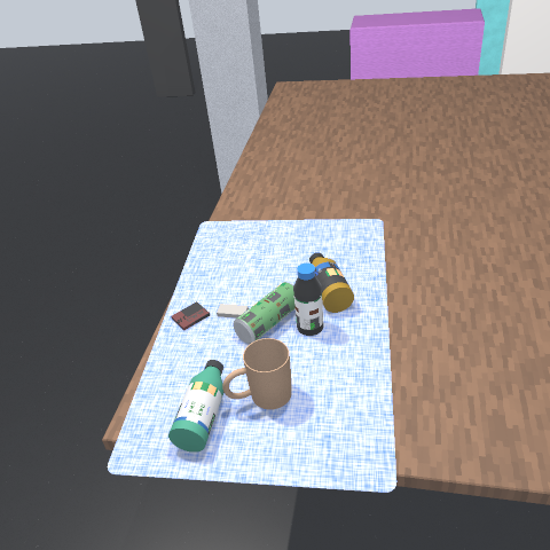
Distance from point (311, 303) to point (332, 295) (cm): 7.4 centimeters
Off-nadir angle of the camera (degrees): 52 deg
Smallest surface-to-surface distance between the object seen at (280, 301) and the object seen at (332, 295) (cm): 3.2 centimeters
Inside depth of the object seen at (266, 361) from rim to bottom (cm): 8.6 centimeters
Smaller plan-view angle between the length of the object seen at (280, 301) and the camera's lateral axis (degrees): 48 deg
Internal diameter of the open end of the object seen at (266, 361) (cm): 6.8 centimeters
